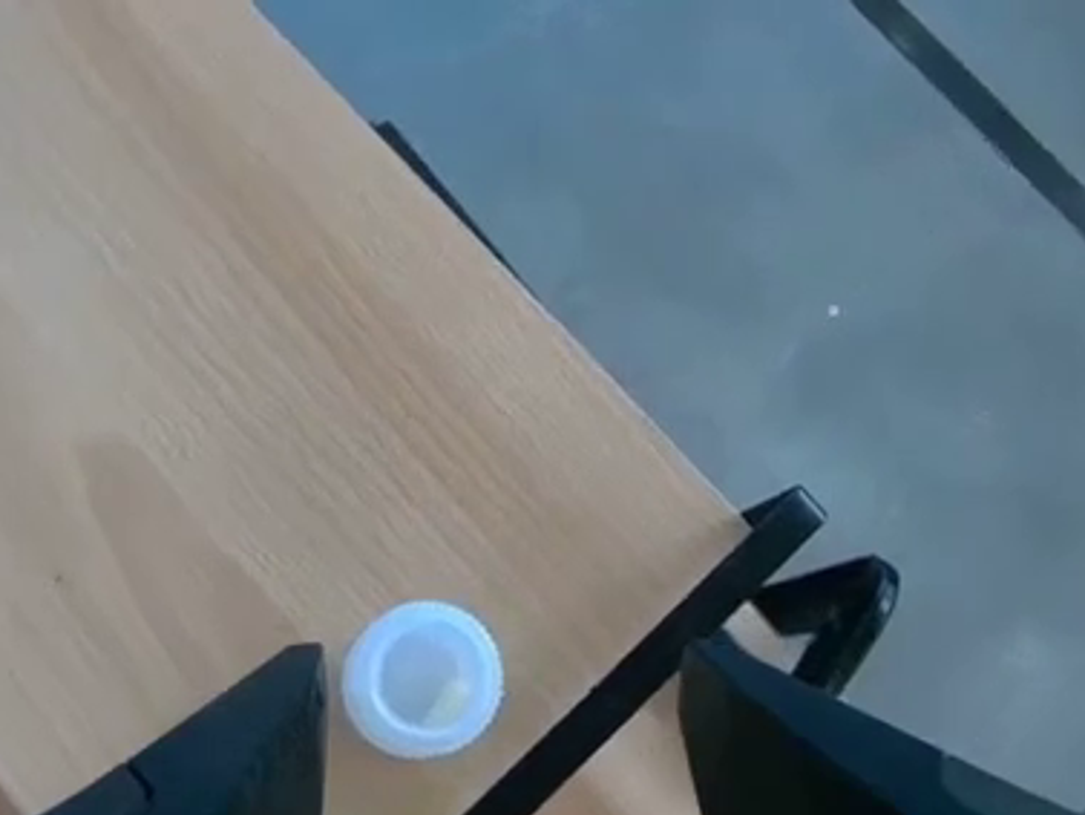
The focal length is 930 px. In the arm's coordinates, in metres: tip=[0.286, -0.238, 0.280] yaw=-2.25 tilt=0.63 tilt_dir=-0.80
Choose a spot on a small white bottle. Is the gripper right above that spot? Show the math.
Small white bottle: pixel (418, 683)
Going straight down, the gripper lands at: (446, 719)
Offset right in the image ≈ -0.006 m
Offset up in the image ≈ 0.007 m
Image right, in the arm's axes = (cos(yaw), sin(yaw)) = (cos(-2.25), sin(-2.25)) = (-0.628, -0.778)
Image up, in the arm's axes = (-sin(yaw), cos(yaw)) = (0.778, -0.628)
Move = offset right × image right + offset up × image up = -0.006 × (-0.628, -0.778) + 0.007 × (0.778, -0.628) = (0.009, 0.000) m
Goal = tip + move = (0.286, -0.238) + (0.009, 0.000) = (0.295, -0.238) m
Distance to move = √(0.009² + 0.000²) = 0.009 m
Lined up (within 0.02 m)? 0.009 < 0.02, so yes
